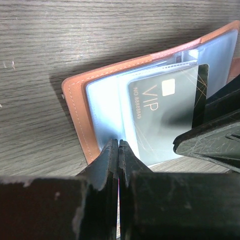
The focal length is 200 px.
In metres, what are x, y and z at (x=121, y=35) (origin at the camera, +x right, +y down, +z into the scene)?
(0.001, -0.055, 0.128)

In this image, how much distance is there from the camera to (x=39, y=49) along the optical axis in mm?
106

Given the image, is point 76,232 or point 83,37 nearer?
point 76,232

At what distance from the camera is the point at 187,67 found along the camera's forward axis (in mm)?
125

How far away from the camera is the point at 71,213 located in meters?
0.030

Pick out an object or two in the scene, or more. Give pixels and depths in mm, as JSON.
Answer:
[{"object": "card holder", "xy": [77, 112], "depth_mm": 127}]

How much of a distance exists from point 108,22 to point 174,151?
0.095m

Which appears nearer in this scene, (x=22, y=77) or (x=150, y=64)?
(x=22, y=77)

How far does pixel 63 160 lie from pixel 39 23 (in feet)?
0.288

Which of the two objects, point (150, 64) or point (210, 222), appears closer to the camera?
point (210, 222)

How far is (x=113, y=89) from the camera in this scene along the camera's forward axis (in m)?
0.126

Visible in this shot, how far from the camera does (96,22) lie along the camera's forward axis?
11.6 cm

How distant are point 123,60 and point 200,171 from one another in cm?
19.9

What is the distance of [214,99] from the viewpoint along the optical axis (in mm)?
147

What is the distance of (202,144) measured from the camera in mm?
132

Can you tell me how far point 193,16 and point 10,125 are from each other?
154 mm

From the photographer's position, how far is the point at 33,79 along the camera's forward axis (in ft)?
0.361

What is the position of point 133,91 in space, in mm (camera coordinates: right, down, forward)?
(9, -19, 129)
